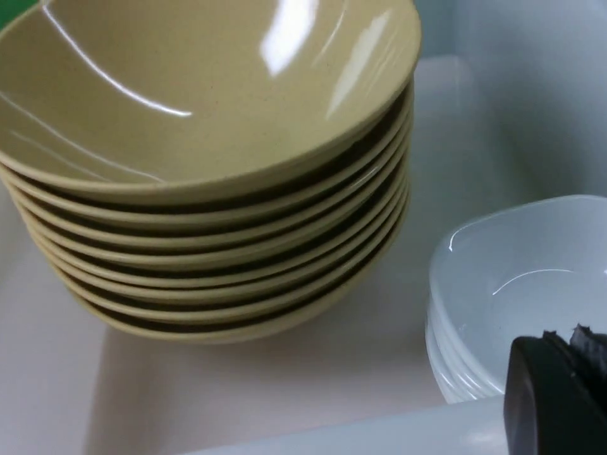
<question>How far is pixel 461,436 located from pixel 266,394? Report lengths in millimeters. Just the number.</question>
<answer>210</answer>
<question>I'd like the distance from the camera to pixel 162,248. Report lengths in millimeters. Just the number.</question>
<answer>243</answer>
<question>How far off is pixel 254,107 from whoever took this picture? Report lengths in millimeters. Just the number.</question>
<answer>364</answer>
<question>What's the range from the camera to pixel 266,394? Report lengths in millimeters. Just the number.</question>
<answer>351</answer>
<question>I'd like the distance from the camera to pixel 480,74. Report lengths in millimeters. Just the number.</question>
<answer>532</answer>
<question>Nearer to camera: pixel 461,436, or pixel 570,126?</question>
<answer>pixel 461,436</answer>
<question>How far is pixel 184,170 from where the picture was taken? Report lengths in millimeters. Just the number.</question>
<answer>349</answer>
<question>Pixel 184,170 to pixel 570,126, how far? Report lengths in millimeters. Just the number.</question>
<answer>258</answer>
